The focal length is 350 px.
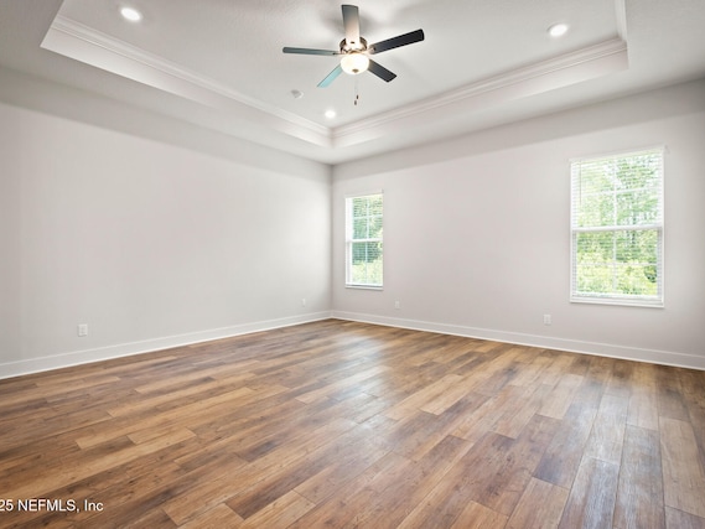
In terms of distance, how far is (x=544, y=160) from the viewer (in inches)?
171

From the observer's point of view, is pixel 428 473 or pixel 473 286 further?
pixel 473 286

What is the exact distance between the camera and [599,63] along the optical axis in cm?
338

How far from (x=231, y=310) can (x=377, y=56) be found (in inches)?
150

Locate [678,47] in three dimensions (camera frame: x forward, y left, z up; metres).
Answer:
(2.90, -2.78, 1.85)

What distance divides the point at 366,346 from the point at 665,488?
123 inches

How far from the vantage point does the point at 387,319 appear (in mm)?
5975

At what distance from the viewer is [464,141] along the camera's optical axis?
200 inches

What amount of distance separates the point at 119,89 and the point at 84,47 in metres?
0.56

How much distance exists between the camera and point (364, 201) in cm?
641

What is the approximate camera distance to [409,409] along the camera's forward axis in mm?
2571

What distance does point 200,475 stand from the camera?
1.81 meters

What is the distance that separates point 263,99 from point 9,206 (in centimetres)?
287

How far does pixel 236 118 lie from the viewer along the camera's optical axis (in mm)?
4535

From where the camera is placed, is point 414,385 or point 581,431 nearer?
point 581,431

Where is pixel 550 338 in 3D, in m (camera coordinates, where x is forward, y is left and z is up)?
(4.31, -2.48, -0.93)

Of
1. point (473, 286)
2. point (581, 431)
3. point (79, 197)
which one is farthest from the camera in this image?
point (473, 286)

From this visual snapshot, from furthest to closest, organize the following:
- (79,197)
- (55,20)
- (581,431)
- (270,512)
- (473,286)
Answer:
(473,286) > (79,197) > (55,20) > (581,431) > (270,512)

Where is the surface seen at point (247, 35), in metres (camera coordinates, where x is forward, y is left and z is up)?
(3.25, 0.96, 2.10)

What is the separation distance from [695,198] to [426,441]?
12.2ft

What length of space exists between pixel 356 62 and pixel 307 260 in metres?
3.79

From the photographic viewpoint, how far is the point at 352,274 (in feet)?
21.7

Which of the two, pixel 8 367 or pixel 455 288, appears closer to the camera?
pixel 8 367
